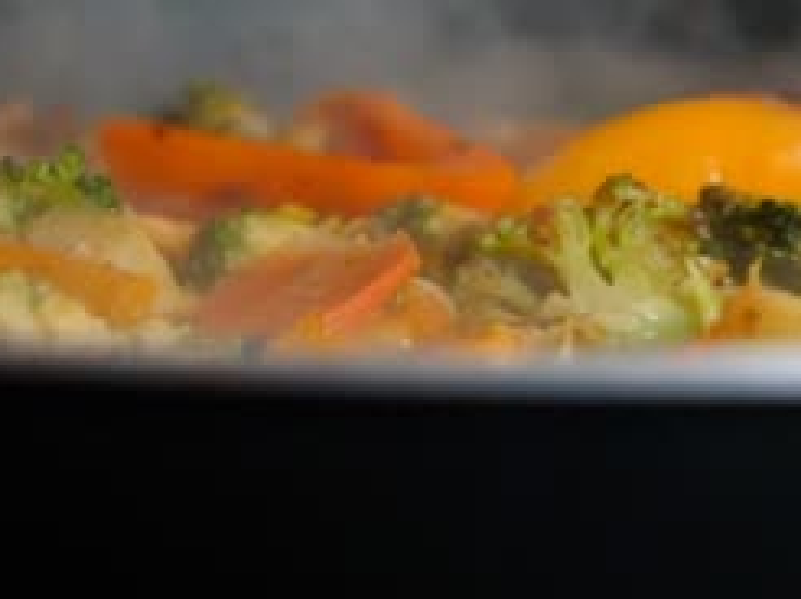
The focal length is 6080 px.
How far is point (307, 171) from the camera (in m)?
0.706
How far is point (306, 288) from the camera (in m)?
0.627
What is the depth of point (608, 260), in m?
0.628
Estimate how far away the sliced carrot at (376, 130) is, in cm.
73.8
